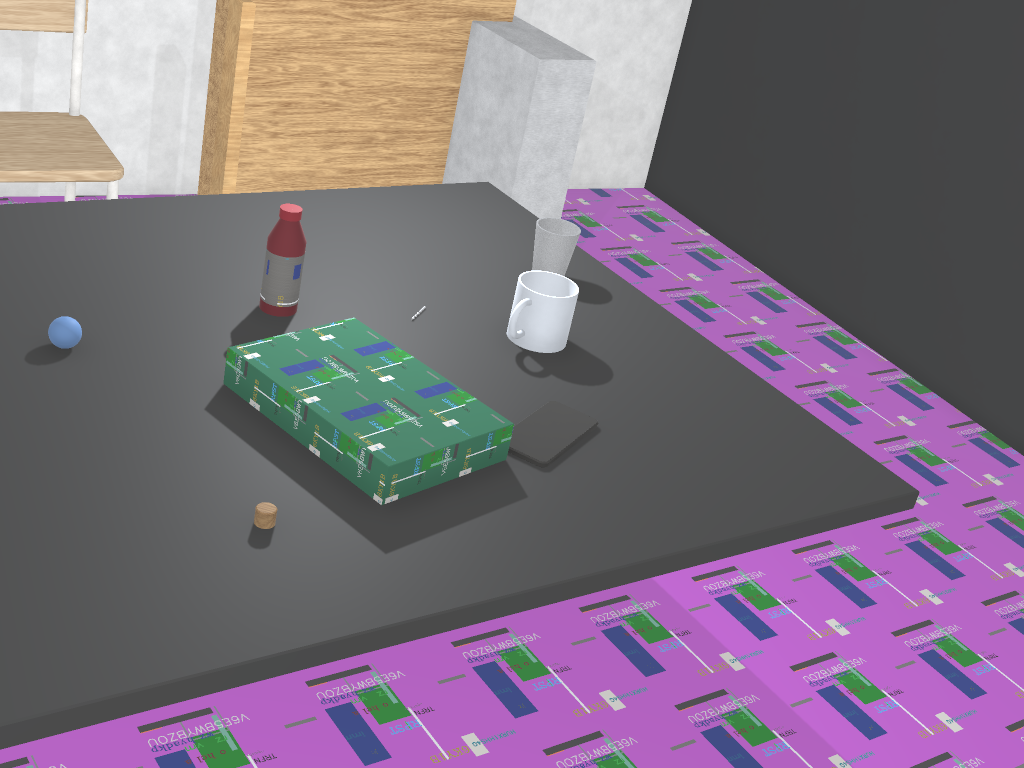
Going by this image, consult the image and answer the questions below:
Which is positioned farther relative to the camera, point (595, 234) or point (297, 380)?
point (595, 234)

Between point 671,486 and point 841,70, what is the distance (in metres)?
3.243

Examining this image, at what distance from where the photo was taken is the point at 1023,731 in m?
2.966

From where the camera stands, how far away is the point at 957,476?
12.905ft

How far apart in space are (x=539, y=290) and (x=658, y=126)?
3582mm

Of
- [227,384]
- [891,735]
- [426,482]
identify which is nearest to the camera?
[426,482]

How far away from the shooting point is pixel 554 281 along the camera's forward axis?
6.644 ft

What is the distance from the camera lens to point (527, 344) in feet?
6.507

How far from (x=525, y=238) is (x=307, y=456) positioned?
84.1 centimetres

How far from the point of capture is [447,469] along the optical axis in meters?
1.627

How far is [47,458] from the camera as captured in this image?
1.520 meters

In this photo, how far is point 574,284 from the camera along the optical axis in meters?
2.001

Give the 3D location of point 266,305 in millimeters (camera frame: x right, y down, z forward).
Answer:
(-337, -108, 1921)

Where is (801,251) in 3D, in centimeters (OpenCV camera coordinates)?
(100.4, -45.9, 485.5)

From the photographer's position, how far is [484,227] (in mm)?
2363

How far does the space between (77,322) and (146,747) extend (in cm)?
100.6

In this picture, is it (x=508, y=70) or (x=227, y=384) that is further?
(x=508, y=70)
